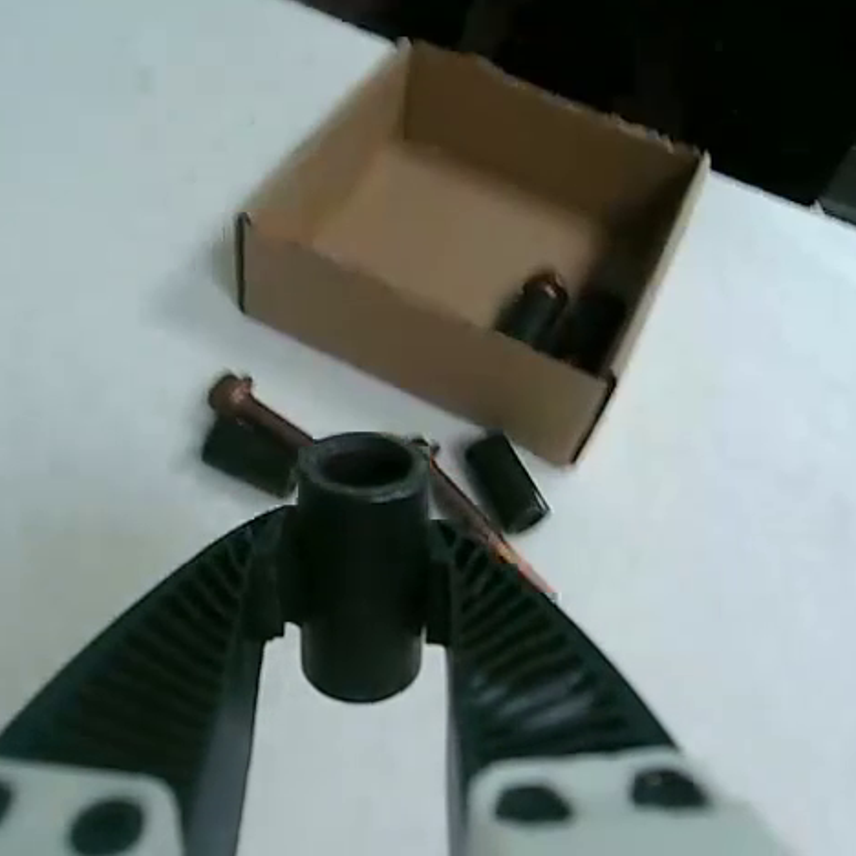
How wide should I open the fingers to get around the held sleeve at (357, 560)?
Approximately 0.021 meters

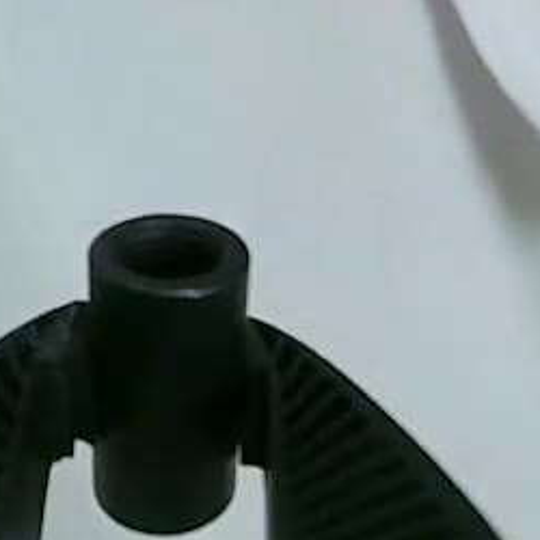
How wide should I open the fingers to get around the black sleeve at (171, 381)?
Approximately 0.021 meters

